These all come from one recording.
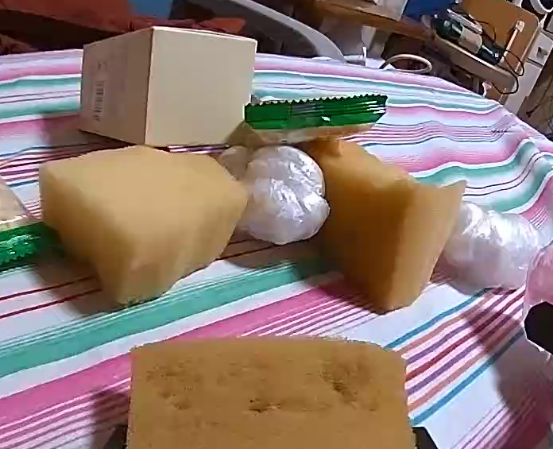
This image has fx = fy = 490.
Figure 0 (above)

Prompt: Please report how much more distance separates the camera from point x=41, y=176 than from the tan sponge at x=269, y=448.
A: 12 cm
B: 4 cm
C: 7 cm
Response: C

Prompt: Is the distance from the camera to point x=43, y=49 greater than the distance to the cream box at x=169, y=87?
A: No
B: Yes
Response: B

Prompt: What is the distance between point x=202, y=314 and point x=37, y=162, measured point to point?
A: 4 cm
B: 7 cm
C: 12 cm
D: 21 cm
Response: C

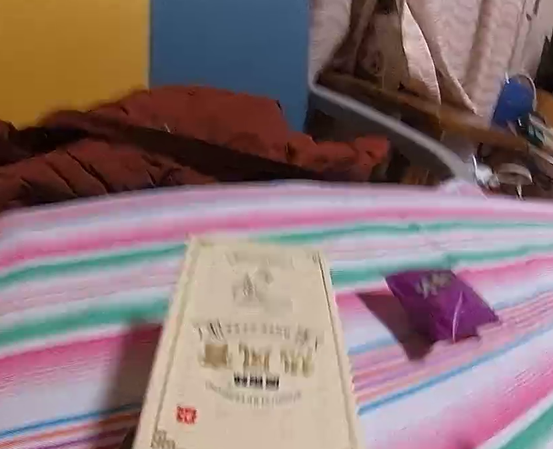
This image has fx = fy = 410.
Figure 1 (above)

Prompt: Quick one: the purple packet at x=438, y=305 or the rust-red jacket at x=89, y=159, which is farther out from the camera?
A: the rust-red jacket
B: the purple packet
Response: A

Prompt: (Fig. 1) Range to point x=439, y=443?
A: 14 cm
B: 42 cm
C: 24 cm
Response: A

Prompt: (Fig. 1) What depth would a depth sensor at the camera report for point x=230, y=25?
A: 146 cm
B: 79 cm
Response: B

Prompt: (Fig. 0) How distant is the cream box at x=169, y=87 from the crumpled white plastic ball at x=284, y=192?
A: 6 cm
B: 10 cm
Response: A

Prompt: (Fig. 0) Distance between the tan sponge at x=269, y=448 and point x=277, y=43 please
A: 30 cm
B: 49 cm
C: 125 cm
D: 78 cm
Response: D

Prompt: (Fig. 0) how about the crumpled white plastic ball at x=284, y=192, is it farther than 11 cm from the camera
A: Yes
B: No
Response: A

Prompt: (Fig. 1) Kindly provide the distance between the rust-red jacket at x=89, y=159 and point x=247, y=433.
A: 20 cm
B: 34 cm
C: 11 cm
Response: B

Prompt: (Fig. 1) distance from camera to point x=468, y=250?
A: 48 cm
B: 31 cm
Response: B

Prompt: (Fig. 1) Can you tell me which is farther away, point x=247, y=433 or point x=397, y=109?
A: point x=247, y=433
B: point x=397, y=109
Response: B

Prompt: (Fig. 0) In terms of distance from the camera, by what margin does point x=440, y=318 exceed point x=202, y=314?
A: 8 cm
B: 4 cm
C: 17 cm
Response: B

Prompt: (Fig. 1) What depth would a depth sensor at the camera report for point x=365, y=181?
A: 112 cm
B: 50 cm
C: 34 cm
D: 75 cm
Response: B

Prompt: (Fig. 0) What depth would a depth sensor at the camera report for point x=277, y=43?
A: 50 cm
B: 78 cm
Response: B

